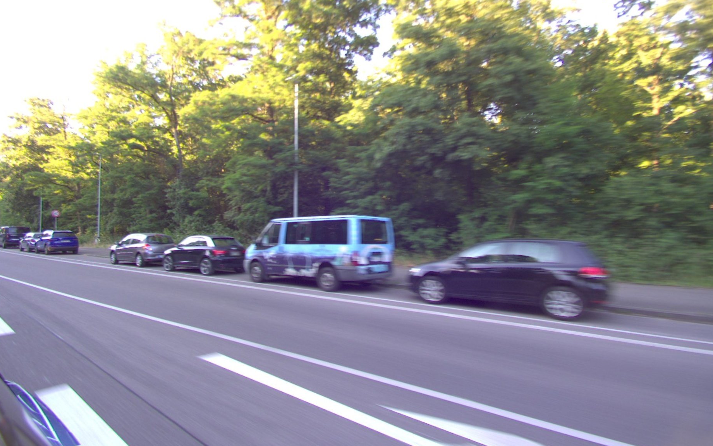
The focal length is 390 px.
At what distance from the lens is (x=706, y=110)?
12.9 meters

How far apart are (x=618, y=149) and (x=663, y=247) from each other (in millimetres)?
4946

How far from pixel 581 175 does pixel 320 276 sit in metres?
9.27

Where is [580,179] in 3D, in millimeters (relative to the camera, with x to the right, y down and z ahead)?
(8124, -1549, 14200)

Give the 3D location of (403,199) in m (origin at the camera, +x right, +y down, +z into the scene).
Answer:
(2.54, -1.25, 21.07)

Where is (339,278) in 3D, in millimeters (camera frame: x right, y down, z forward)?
(-438, 1372, 9889)

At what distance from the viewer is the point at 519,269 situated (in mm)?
7567

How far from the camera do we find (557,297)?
23.4ft

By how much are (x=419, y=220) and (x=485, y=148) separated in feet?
15.5

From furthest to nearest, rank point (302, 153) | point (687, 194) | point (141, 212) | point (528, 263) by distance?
point (141, 212) → point (302, 153) → point (687, 194) → point (528, 263)

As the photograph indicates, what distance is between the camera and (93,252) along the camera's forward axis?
29.3 metres

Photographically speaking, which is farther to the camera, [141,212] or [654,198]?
[141,212]

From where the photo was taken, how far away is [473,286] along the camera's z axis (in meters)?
7.98

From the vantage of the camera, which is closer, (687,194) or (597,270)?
(597,270)

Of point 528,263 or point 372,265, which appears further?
point 372,265

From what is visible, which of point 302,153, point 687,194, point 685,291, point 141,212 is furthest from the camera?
point 141,212

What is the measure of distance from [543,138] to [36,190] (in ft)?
181

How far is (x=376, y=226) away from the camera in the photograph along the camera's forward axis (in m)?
10.8

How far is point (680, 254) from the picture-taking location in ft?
36.9

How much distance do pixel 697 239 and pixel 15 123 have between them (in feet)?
252

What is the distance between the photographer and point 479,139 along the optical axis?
1383cm

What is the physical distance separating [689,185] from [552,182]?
4.08m

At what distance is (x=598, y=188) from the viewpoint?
635 inches
